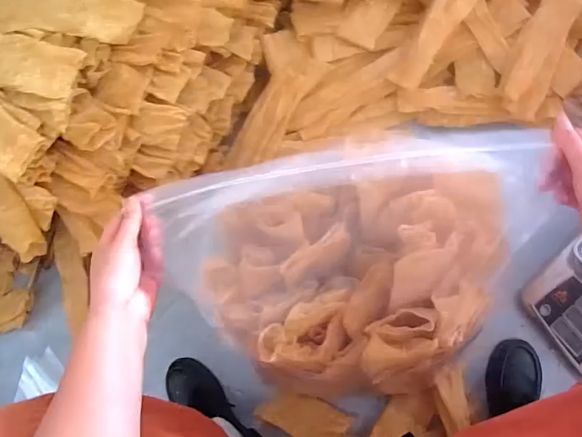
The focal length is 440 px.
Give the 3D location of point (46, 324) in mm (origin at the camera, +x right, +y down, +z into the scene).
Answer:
(-538, 205, 826)

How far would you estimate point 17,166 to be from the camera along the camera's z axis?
0.554m

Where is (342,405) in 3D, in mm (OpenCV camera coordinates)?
(83, 320, 704)

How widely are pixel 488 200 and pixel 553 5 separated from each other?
69.5 cm

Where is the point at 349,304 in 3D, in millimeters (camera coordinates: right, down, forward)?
(52, 78, 393)

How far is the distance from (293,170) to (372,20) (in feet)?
1.903

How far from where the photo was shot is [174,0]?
648 millimetres

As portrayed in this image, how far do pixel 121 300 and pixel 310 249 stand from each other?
0.590ft

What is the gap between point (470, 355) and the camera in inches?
26.73

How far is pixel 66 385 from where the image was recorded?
301 millimetres

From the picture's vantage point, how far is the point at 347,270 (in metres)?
0.443

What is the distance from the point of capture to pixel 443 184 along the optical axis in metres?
0.394

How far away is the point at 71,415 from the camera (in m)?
0.273

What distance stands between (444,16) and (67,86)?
690 millimetres

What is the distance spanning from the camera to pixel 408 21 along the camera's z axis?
0.847 meters

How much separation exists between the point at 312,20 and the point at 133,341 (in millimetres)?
743

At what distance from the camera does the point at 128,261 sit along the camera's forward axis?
37.9 cm
